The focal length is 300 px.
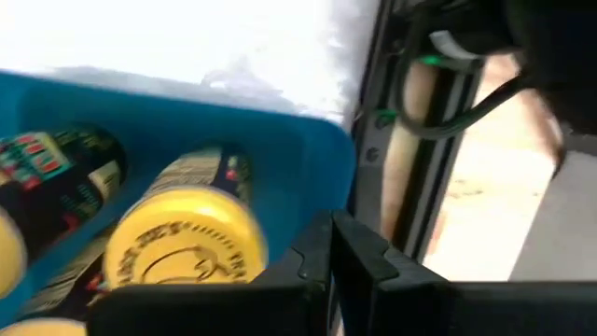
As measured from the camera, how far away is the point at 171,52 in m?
0.18

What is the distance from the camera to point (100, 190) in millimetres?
151

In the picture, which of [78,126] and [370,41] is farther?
[370,41]

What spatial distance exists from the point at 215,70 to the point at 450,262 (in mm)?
253

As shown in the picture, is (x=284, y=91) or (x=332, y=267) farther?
(x=284, y=91)

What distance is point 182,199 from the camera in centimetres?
9.3

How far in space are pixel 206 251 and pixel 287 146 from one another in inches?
4.72

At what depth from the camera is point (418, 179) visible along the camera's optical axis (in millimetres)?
229

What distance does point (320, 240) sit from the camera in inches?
3.07

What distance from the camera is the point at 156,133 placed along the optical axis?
18.7cm

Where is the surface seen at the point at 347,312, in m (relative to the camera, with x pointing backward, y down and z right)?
(-0.081, 0.038, 0.012)

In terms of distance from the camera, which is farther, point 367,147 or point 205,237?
point 367,147

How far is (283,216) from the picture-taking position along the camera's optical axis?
0.719 feet

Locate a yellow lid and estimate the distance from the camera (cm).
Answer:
(187,237), 9.3 cm

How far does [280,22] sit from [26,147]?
0.471ft

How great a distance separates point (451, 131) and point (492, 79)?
2.41 inches

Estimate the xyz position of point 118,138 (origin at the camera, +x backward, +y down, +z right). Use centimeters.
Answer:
(-18.3, -1.9, -11.4)

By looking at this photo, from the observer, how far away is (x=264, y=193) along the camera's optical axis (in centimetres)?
21.2
